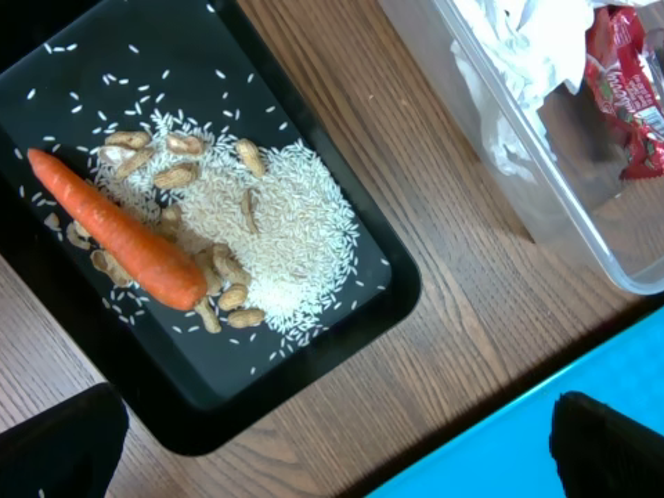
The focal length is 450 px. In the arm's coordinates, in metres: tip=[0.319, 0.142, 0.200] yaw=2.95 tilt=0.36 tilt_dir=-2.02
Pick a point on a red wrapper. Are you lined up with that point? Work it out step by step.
Red wrapper: at (653, 139)
Where the gripper would land: (310, 268)
Offset right in the image ≈ 0.184 m
Offset up in the image ≈ 0.081 m
Image right, in the arm's axes = (cos(yaw), sin(yaw)) = (cos(2.95), sin(2.95)) = (-0.982, 0.190)
Image up, in the arm's axes = (-sin(yaw), cos(yaw)) = (-0.190, -0.982)
Move = offset right · image right + offset up · image up = 0.184 · (-0.982, 0.190) + 0.081 · (-0.190, -0.982) = (-0.196, -0.045) m
Goal = tip + move = (0.319, 0.142) + (-0.196, -0.045) = (0.123, 0.097) m
Distance to move = √((-0.196)² + (-0.045)²) = 0.201 m
Lined up (within 0.02 m)? 0.201 ≥ 0.02, so no
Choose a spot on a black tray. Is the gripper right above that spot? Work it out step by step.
Black tray: at (4, 29)
Where the gripper would land: (310, 268)
Offset right in the image ≈ -0.174 m
Offset up in the image ≈ 0.139 m
Image right, in the arm's axes = (cos(yaw), sin(yaw)) = (cos(2.95), sin(2.95)) = (-0.982, 0.190)
Image up, in the arm's axes = (-sin(yaw), cos(yaw)) = (-0.190, -0.982)
Move = offset right · image right + offset up · image up = -0.174 · (-0.982, 0.190) + 0.139 · (-0.190, -0.982) = (0.144, -0.170) m
Goal = tip + move = (0.319, 0.142) + (0.144, -0.170) = (0.463, -0.028) m
Distance to move = √(0.144² + (-0.170)²) = 0.223 m
Lined up (within 0.02 m)? 0.223 ≥ 0.02, so no
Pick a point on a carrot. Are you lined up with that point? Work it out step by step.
Carrot: at (152, 260)
Where the gripper would land: (310, 268)
Offset right in the image ≈ -0.093 m
Offset up in the image ≈ 0.008 m
Image right, in the arm's axes = (cos(yaw), sin(yaw)) = (cos(2.95), sin(2.95)) = (-0.982, 0.190)
Image up, in the arm's axes = (-sin(yaw), cos(yaw)) = (-0.190, -0.982)
Move = offset right · image right + offset up · image up = -0.093 · (-0.982, 0.190) + 0.008 · (-0.190, -0.982) = (0.090, -0.026) m
Goal = tip + move = (0.319, 0.142) + (0.090, -0.026) = (0.409, 0.116) m
Distance to move = √(0.090² + (-0.026)²) = 0.094 m
Lined up (within 0.02 m)? 0.094 ≥ 0.02, so no
